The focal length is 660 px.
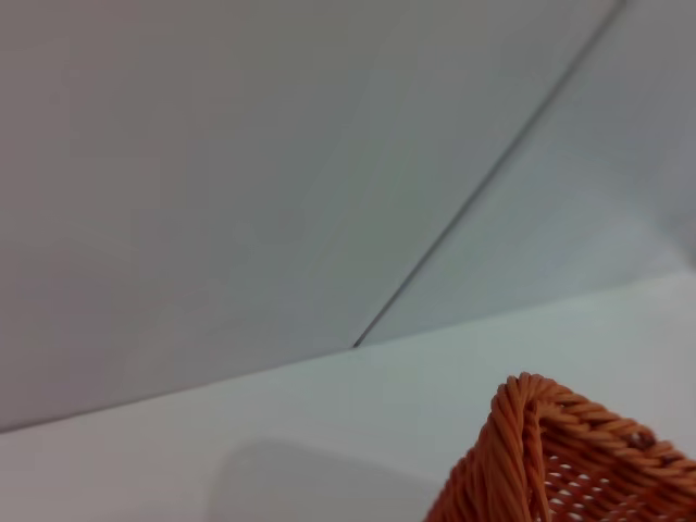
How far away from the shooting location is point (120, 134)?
18.4cm

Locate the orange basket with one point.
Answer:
(559, 462)

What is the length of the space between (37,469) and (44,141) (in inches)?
6.18

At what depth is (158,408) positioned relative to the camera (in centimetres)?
31.2

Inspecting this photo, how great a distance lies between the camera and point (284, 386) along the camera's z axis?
0.355 metres

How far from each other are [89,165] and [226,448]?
0.173m

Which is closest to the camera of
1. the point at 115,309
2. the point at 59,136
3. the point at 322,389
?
the point at 59,136

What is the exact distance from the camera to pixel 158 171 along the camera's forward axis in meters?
0.202

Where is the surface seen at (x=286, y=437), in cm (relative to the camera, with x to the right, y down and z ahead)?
(-2.7, 8.8, 33.4)

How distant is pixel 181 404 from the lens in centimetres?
31.9

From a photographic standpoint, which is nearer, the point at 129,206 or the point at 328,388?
the point at 129,206

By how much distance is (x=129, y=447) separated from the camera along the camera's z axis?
0.965ft

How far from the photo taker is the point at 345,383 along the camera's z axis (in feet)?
1.232

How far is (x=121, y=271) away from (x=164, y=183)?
4.2cm

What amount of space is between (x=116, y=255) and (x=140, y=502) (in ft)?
0.389

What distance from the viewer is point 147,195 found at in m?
0.208

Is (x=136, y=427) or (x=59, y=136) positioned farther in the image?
(x=136, y=427)

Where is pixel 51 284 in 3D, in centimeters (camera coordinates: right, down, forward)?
(-9.4, 0.7, 21.8)
